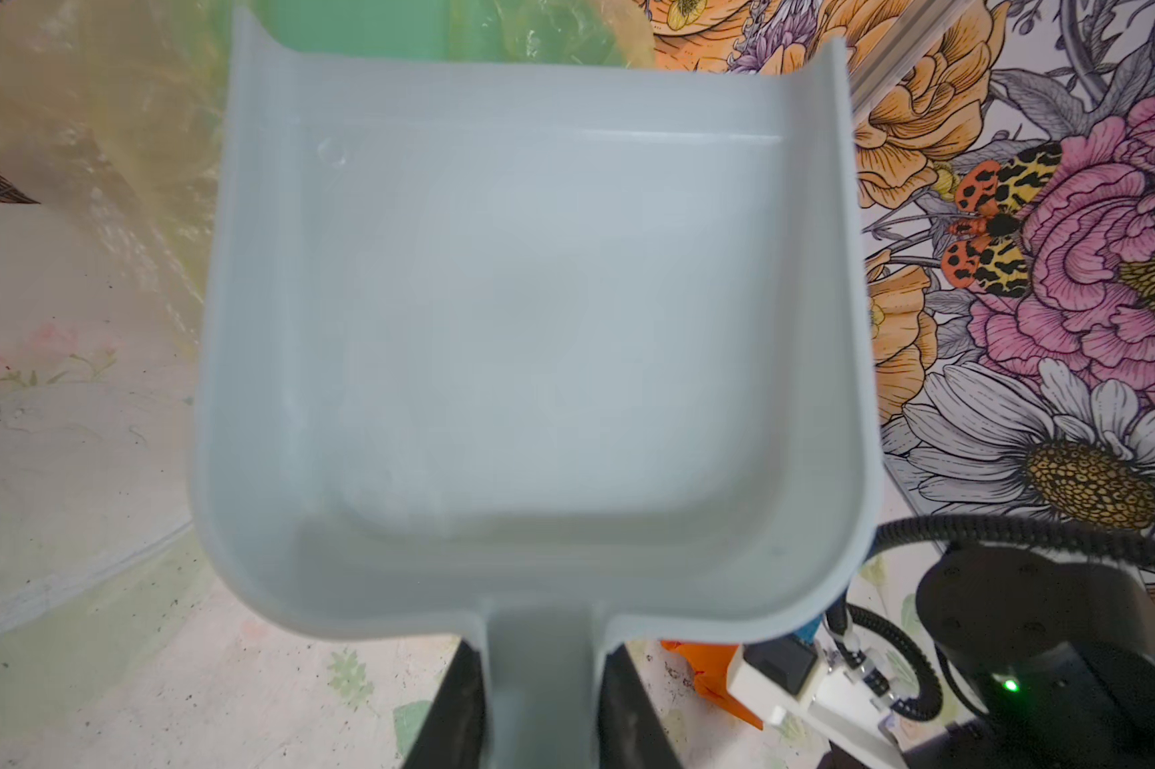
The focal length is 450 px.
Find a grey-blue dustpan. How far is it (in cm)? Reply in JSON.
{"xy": [542, 312], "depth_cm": 10.2}
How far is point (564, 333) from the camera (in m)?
0.102
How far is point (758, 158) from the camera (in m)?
0.103
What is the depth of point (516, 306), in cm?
10.2
